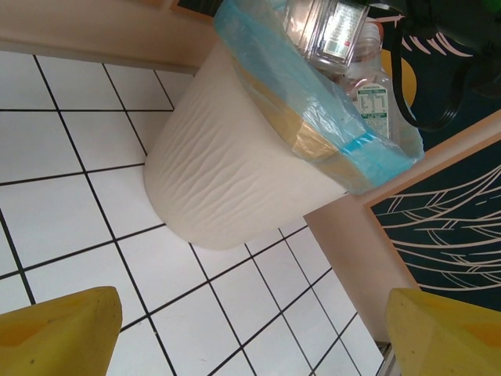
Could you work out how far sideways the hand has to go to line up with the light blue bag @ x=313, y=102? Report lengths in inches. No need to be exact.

right 2 inches

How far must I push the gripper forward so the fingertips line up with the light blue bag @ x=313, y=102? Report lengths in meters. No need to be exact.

0.18 meters

